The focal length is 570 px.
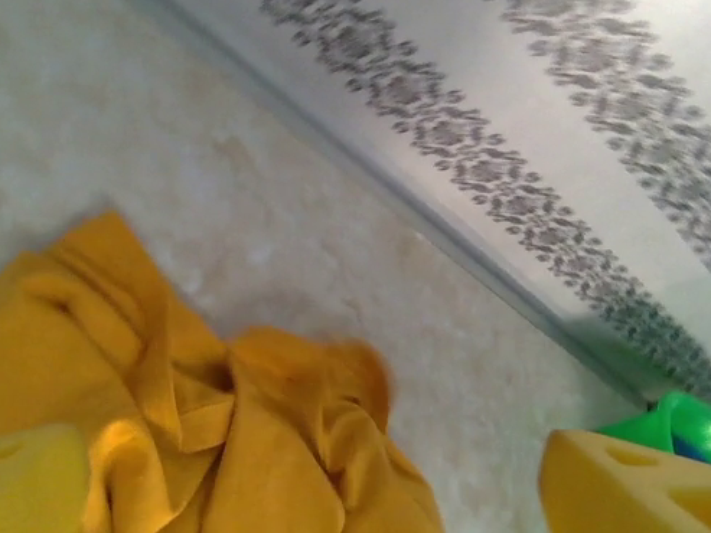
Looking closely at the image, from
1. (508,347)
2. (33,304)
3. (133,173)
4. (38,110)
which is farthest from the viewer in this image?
(508,347)

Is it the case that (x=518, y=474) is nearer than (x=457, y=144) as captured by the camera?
No

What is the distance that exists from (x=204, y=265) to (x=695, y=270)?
510 mm

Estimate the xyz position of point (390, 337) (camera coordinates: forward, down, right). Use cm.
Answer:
(48.9, 6.0, 2.9)

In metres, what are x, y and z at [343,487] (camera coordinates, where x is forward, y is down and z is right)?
(0.332, 0.128, -0.007)

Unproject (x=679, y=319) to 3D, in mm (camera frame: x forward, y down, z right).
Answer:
(693, 61, 378)

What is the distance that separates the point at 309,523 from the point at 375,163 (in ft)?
1.088

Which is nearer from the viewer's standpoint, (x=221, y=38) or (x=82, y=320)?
(x=82, y=320)

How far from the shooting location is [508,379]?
1.976ft

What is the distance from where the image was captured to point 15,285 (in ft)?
0.870

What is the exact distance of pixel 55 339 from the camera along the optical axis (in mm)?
265

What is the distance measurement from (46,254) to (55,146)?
2.83 inches

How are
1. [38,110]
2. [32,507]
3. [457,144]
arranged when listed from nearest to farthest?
[32,507] < [38,110] < [457,144]

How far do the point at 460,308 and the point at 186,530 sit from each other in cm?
35.7

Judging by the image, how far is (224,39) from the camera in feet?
1.444

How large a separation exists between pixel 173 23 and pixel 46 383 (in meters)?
0.282

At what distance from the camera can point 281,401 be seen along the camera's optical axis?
1.147 feet

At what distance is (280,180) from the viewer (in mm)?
444

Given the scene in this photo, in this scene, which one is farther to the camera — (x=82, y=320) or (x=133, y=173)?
(x=133, y=173)

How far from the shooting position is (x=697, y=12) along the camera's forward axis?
38.0cm

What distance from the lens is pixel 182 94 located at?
396 mm

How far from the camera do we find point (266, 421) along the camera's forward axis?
1.057 feet

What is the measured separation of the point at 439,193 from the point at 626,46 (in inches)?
8.40
